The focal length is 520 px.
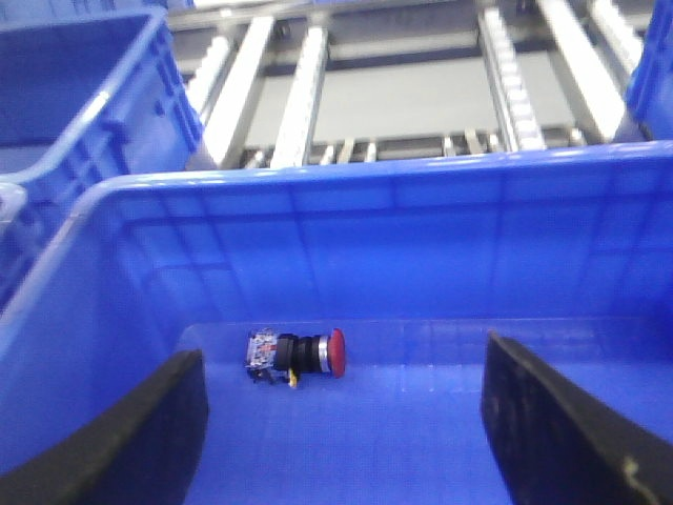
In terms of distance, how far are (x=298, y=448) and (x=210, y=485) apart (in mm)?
65

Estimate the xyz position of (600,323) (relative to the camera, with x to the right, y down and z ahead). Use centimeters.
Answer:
(21.3, 6.6, 41.5)

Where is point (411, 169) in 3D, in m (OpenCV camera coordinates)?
(0.050, -0.045, 0.331)

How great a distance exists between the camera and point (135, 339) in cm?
39.6

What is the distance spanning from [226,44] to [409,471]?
808 millimetres

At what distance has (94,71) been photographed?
25.78 inches

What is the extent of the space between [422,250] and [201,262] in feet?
0.566

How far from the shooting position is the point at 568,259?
0.376 metres

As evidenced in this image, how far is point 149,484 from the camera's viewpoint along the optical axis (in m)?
0.086

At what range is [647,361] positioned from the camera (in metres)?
0.389

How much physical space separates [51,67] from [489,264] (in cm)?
59.4

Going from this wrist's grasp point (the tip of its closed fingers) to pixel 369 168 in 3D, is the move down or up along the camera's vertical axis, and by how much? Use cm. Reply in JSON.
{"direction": "up", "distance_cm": 7.9}

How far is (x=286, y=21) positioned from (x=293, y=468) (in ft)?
2.619

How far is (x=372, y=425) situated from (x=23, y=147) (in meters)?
0.650

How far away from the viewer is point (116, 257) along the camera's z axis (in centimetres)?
37.6

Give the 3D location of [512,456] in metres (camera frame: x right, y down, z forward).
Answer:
(0.035, 0.042, 0.101)

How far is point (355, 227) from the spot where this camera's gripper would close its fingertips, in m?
0.256

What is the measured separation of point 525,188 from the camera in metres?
0.333

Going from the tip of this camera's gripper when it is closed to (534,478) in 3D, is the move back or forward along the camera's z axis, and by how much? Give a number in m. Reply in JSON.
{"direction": "back", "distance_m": 0.025}

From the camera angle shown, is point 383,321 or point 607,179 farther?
point 383,321

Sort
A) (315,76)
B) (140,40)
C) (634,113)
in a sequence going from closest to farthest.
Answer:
(140,40) < (634,113) < (315,76)

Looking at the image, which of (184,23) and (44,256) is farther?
(184,23)

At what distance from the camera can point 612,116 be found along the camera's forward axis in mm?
597

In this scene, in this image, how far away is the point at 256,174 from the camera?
1.152ft

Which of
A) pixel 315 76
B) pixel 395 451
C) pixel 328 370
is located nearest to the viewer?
pixel 395 451

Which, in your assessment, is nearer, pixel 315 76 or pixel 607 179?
pixel 607 179

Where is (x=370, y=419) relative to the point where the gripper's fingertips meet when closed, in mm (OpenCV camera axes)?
(25, 102, 272)
